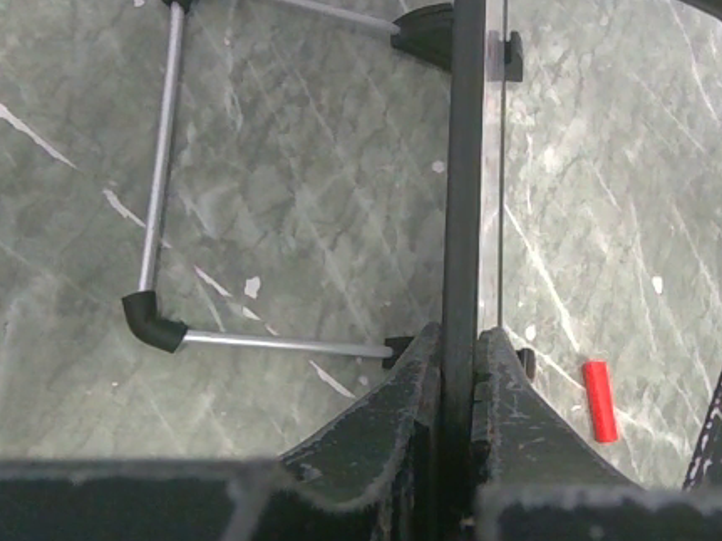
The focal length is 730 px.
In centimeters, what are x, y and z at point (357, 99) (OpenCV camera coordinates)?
(0.0, -7.8, 33.4)

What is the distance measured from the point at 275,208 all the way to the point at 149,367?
0.078 metres

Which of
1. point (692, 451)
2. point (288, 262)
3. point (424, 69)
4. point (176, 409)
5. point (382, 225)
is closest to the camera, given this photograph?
point (176, 409)

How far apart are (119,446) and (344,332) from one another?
3.65 inches

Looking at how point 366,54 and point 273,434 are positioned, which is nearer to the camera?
point 273,434

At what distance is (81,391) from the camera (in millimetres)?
261

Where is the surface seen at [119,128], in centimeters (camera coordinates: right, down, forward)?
(-8.7, -5.3, 28.5)

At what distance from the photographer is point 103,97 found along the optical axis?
28.4cm

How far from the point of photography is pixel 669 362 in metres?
0.396

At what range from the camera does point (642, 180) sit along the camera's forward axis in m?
0.416

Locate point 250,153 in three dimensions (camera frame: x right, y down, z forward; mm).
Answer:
(-43, -48, 305)

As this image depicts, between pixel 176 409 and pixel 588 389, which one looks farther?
pixel 588 389

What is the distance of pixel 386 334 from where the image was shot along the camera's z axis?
31.6cm

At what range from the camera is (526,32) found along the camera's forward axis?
39.5 cm

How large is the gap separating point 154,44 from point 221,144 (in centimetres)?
4.5

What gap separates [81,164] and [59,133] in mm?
13

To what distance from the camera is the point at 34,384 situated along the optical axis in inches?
10.07

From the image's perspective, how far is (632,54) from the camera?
436 mm

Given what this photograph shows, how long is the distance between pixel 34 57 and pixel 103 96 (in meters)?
0.024

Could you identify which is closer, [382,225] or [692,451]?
[382,225]

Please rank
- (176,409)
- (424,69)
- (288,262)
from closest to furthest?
(176,409) < (288,262) < (424,69)

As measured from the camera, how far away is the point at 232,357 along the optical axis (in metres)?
0.285

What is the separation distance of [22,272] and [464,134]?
191 millimetres
